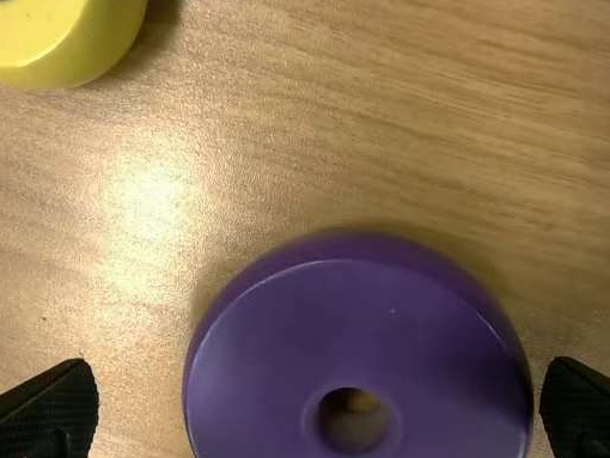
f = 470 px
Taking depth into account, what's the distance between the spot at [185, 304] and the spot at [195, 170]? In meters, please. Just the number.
0.034
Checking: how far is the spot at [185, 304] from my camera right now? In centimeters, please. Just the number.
11.9
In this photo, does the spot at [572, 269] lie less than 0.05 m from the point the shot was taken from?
no
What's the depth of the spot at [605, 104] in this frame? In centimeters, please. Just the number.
9.5
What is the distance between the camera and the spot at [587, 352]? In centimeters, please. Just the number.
10.6
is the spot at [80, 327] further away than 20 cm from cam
no
